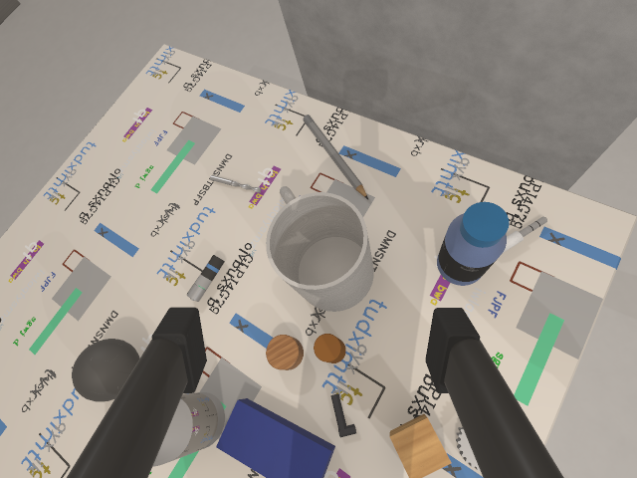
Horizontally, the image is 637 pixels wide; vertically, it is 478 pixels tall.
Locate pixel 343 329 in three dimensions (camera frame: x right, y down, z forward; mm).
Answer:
(24, 86, 344)

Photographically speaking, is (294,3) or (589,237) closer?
(589,237)

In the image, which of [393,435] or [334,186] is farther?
[334,186]

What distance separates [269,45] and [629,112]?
162.5 cm

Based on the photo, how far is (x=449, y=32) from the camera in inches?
22.65

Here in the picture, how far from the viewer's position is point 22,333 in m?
0.411

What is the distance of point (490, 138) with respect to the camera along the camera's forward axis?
0.732m

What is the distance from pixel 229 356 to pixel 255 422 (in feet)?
0.235

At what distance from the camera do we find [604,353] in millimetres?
1063

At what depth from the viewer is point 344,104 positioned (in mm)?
900

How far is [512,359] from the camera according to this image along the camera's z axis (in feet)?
1.010

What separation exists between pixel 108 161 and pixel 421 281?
42.3cm

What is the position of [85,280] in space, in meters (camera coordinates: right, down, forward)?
(-0.271, 0.048, 0.419)

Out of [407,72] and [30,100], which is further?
[30,100]

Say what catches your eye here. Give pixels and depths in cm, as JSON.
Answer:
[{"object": "cube", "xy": [419, 447], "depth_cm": 27.1}, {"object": "block", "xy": [273, 443], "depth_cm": 30.0}, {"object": "bottle", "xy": [473, 243], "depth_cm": 25.7}, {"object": "cylinder", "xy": [329, 349], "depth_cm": 30.3}, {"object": "mug", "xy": [321, 249], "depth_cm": 37.2}, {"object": "hex key", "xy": [340, 418], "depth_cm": 31.1}]

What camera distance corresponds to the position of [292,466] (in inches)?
11.46

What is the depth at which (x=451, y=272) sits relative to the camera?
314mm

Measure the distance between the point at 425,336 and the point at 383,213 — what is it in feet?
0.421
